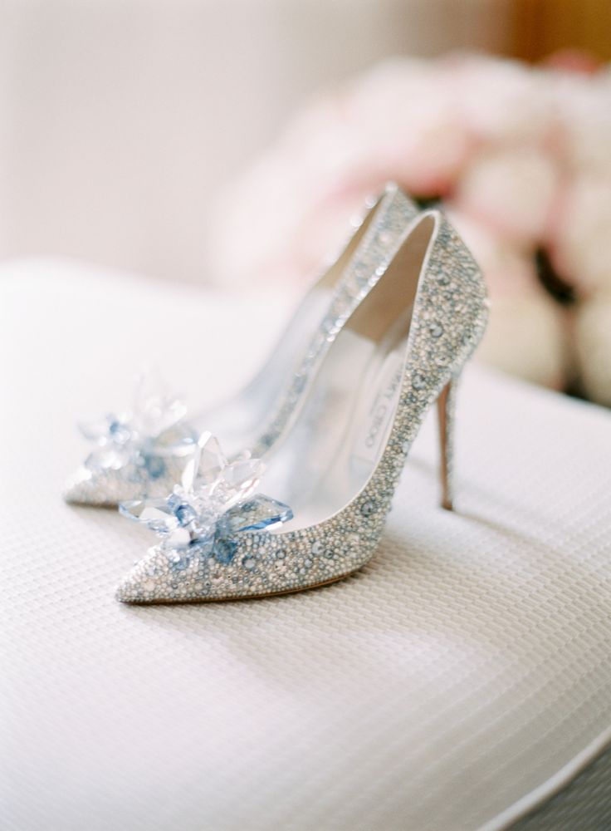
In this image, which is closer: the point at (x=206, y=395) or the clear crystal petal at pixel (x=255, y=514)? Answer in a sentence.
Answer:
Out of the point at (x=206, y=395) and the clear crystal petal at pixel (x=255, y=514), closest to the camera is the clear crystal petal at pixel (x=255, y=514).
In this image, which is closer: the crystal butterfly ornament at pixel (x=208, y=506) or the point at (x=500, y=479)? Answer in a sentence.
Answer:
Out of the crystal butterfly ornament at pixel (x=208, y=506) and the point at (x=500, y=479), closest to the camera is the crystal butterfly ornament at pixel (x=208, y=506).
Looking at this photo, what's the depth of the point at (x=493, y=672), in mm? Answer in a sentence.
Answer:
From where the picture was taken, the point at (x=493, y=672) is about 573mm away.
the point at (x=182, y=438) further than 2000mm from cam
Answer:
no
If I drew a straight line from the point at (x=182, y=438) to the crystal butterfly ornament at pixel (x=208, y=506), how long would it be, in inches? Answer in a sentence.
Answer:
The 3D distance between the point at (x=182, y=438) and the crystal butterfly ornament at pixel (x=208, y=506) comes to 4.3in.
